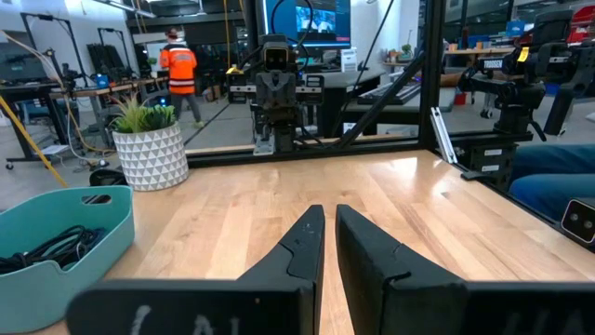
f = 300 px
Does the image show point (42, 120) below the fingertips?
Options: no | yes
no
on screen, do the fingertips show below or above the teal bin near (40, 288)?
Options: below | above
above
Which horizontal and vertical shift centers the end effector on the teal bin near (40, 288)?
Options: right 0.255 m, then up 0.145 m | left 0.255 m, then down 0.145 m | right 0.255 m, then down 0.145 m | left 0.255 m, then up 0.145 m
left 0.255 m, then down 0.145 m
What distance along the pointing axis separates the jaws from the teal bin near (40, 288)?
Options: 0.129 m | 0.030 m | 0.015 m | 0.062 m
0.129 m
